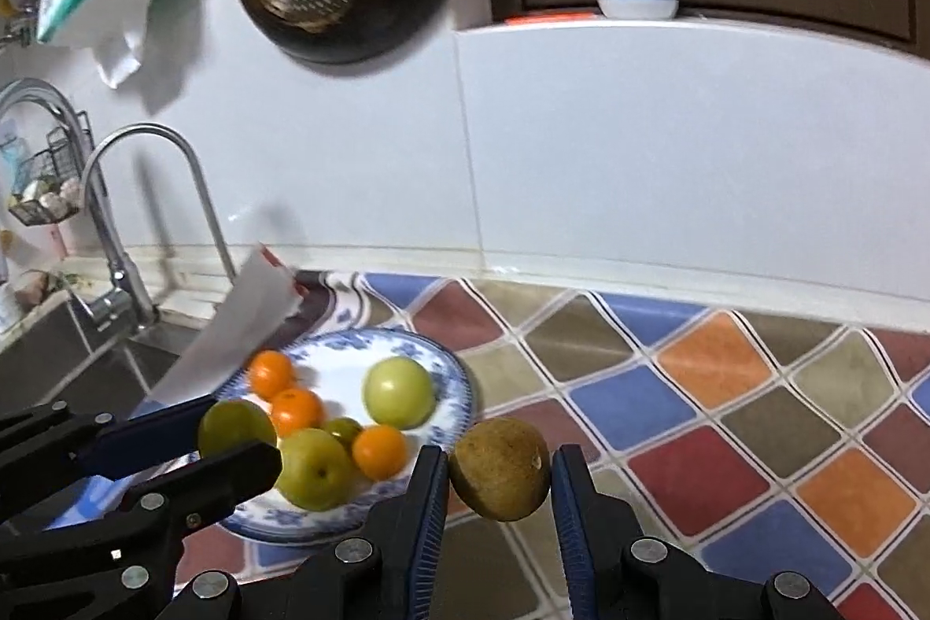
(1) Would the chrome faucet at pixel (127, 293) need a longer hook than the brown-yellow fruit at pixel (499, 466) to pull it in to the camera?
Solution: Yes
(2) If a gradient fades the image to black at its top edge, which of the chrome faucet or the big yellow-green fruit at pixel (398, 392) would be dimmed more?
Solution: The chrome faucet
(3) From the camera's view, which way should the brown-yellow fruit at pixel (499, 466) be slid if it is meant to get closer to the chrome faucet sideways: left or right?
Solution: Left
(4) If someone said the chrome faucet is farther from the camera than the brown-yellow fruit at pixel (499, 466), would they be wrong or right?
Solution: Right
(5) If this image were displayed mirrored, would the chrome faucet show up on the left or right half?
Solution: Right
(6) To drag a selection box from the center of the chrome faucet to the center of the big yellow-green fruit at pixel (398, 392) in top-origin pixel coordinates, would the y displacement be negative or positive?
Solution: Positive
